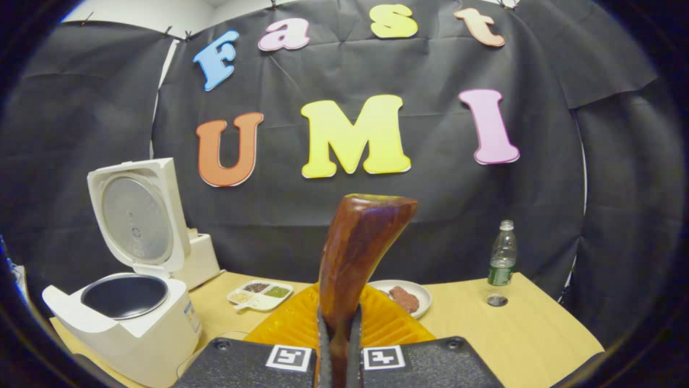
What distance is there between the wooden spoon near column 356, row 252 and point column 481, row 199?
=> 749 millimetres
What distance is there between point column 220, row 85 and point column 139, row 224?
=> 842 millimetres
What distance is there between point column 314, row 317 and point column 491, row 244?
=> 797 millimetres
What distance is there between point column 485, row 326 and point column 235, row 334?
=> 544 millimetres
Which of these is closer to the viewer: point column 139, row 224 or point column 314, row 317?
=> Point column 314, row 317
